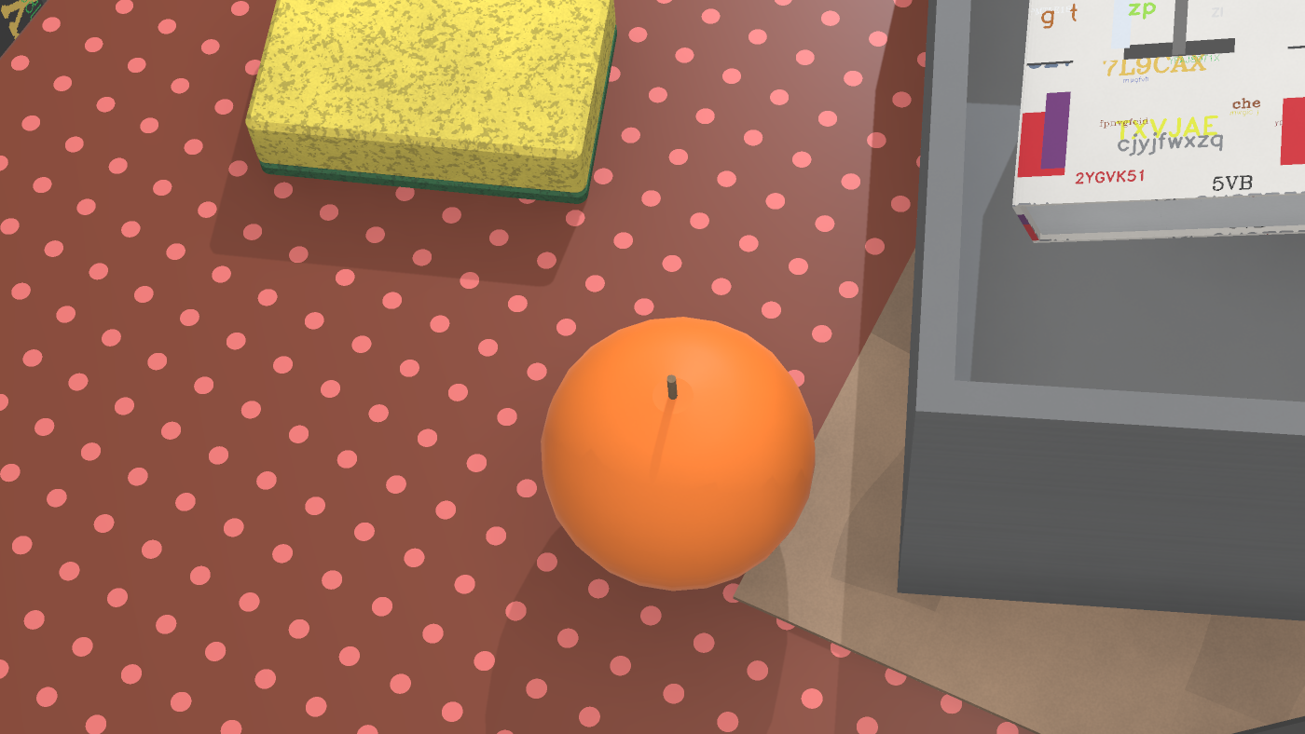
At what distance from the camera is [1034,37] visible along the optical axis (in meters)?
0.68

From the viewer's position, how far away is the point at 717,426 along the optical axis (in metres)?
0.68

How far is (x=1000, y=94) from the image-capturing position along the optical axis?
805mm

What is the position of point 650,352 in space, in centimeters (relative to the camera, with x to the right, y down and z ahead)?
(-0.1, -0.4, 68.9)

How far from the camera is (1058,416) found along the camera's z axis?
61.9cm

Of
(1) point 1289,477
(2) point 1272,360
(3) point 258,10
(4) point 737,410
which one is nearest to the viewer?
(1) point 1289,477

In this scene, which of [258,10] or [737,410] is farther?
[258,10]

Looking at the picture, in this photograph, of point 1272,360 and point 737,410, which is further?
point 1272,360

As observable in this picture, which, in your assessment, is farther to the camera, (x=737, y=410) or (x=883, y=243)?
(x=883, y=243)

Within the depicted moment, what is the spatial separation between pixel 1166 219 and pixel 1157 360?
101mm

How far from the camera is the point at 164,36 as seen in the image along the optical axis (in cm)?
83.8

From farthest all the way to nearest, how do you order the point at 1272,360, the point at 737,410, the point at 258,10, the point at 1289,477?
the point at 258,10
the point at 1272,360
the point at 737,410
the point at 1289,477

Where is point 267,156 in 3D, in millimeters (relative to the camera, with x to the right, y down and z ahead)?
(-125, -68, 799)

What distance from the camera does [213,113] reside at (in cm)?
82.2

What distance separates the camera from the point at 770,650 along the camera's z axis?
72.3cm

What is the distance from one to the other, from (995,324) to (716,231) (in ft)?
0.31

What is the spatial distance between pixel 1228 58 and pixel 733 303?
0.19 m

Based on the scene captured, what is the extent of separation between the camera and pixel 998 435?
630mm

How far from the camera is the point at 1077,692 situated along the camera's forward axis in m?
0.71

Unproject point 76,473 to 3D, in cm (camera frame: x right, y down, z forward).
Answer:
(-17.9, 3.3, 76.2)

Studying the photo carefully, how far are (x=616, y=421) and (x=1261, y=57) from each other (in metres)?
0.20

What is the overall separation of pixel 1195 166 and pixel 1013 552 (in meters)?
0.12

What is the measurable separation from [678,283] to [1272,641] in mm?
214
